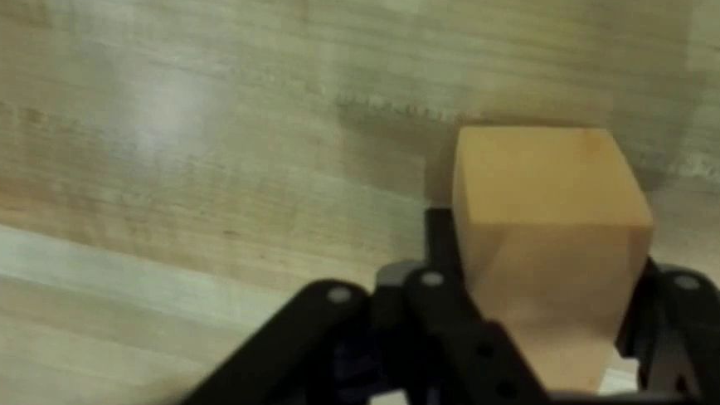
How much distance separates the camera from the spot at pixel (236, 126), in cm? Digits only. 17.0
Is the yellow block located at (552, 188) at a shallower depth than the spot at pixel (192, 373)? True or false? true
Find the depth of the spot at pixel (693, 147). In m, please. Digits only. 0.144
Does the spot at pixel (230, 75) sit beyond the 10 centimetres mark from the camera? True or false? true
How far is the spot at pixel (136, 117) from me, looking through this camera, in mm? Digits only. 175
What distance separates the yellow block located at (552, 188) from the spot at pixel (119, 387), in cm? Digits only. 21.0
